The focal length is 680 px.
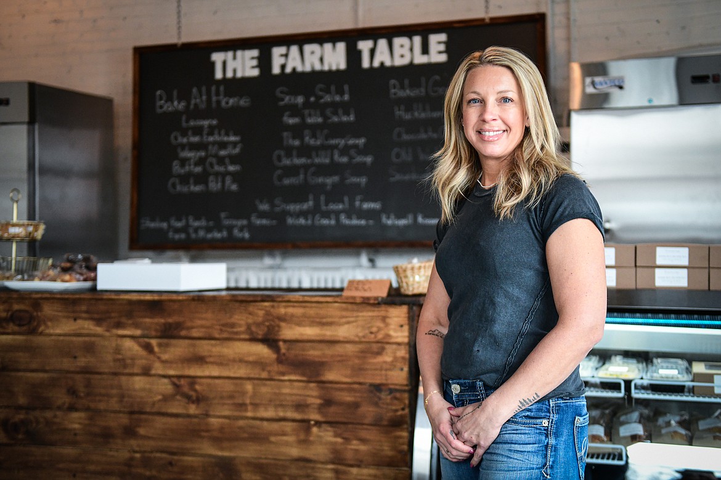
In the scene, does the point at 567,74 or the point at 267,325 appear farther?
the point at 567,74

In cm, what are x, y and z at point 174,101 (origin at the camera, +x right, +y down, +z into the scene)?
(-111, -82, 407)

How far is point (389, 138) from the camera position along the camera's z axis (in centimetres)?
372

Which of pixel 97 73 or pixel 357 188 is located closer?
pixel 357 188

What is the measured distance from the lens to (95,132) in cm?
417

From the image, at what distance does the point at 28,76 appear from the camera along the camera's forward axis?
4.59 metres

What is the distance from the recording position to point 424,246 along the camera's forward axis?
367cm

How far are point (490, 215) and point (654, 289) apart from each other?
105 cm

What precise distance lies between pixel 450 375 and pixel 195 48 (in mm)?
3220

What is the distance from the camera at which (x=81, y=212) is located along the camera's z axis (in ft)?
13.4

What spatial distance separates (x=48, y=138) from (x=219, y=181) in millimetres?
962

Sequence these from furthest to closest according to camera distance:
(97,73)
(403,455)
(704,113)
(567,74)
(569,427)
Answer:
(97,73)
(567,74)
(704,113)
(403,455)
(569,427)

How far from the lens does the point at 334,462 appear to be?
247 cm

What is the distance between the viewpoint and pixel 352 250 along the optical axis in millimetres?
3973

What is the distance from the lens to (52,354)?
2.78 metres

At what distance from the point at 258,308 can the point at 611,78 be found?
1.78 meters

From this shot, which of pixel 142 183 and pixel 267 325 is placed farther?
pixel 142 183

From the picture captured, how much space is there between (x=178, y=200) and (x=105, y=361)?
1.49m

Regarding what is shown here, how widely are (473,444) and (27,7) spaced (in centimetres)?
454

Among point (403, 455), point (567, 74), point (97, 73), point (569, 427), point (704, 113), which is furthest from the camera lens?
point (97, 73)

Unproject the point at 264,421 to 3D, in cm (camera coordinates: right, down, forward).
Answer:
(-36, 68, 255)

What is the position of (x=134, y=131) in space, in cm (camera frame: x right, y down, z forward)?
(-135, -65, 409)

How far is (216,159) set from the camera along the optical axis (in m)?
3.98
